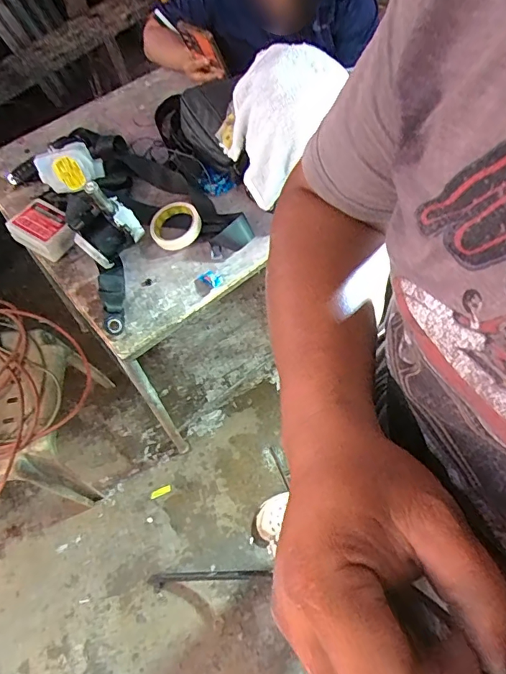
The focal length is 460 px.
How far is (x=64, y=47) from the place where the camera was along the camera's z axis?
5.018 feet

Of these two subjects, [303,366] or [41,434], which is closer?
[303,366]

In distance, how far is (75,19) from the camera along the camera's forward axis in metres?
1.552

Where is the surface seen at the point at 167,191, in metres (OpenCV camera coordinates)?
(-0.169, -0.289, 0.919)

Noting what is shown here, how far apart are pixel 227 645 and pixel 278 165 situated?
1166mm

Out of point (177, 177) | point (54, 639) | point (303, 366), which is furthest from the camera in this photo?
point (54, 639)

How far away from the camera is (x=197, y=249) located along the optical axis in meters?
0.867

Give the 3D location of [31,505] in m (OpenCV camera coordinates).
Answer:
(-0.635, 0.482, 1.325)

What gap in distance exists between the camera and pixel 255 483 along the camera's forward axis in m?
1.371

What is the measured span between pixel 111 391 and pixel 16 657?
72.2 centimetres

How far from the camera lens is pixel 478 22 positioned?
8.05 inches

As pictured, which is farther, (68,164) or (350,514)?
(68,164)

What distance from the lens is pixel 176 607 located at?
122.6 cm

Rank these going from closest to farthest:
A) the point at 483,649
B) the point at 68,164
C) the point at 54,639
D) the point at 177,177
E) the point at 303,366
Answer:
the point at 483,649 → the point at 303,366 → the point at 68,164 → the point at 177,177 → the point at 54,639

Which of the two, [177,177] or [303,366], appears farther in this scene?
[177,177]

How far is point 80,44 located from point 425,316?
188.0cm

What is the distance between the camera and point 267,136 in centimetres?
79.2

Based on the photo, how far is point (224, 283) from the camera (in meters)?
0.851

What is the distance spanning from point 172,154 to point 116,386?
803 millimetres

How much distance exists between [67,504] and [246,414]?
57.8cm

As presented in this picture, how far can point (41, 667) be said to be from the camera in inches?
46.08

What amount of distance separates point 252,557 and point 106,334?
2.701 feet

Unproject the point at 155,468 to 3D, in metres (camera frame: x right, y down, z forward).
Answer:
(-0.293, 0.396, 1.391)
